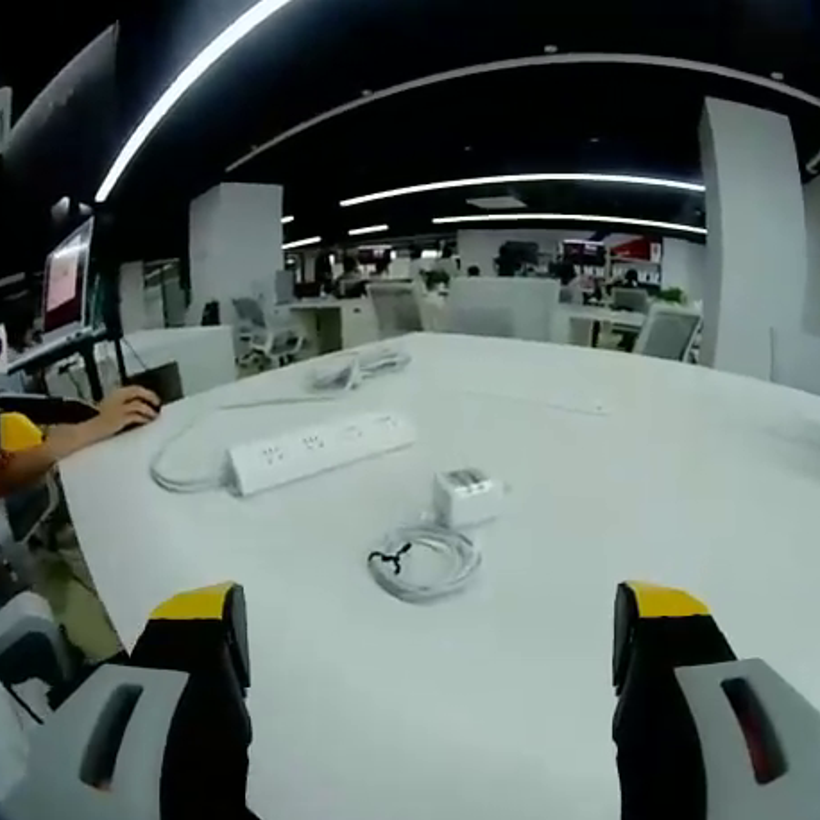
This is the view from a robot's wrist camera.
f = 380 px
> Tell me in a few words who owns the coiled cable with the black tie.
Can't tell from the photo.
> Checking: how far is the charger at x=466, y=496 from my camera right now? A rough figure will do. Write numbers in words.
twenty-eight centimetres
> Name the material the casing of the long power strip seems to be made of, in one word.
Plastic
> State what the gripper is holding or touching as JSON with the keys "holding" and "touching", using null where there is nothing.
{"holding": null, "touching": null}
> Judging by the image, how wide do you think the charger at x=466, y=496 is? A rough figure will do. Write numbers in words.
five centimetres
